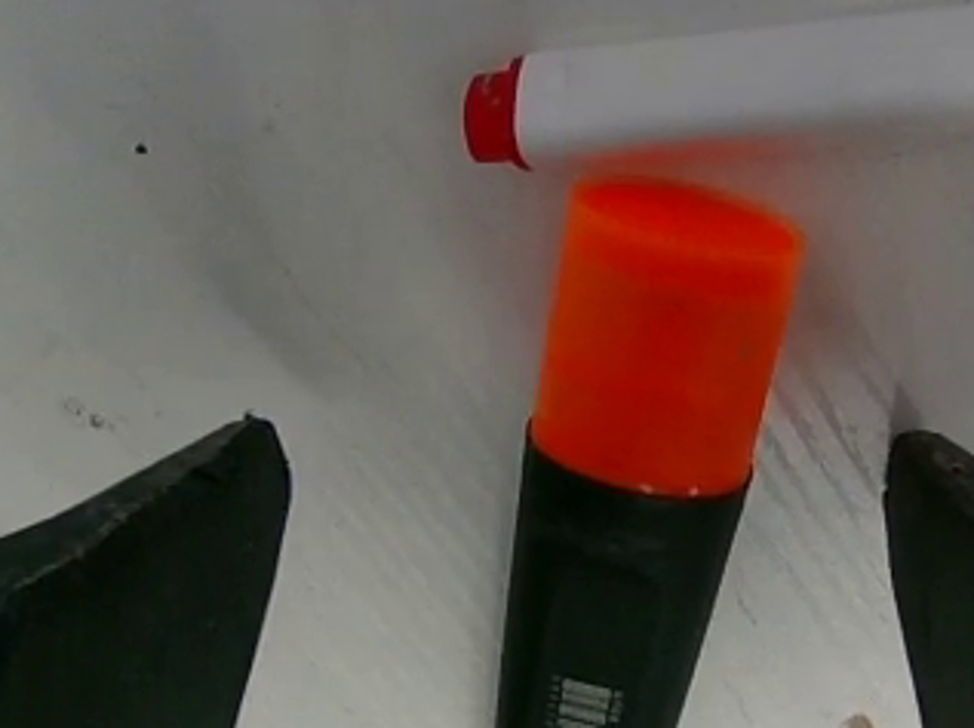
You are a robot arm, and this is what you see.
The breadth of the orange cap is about 0.026 m.
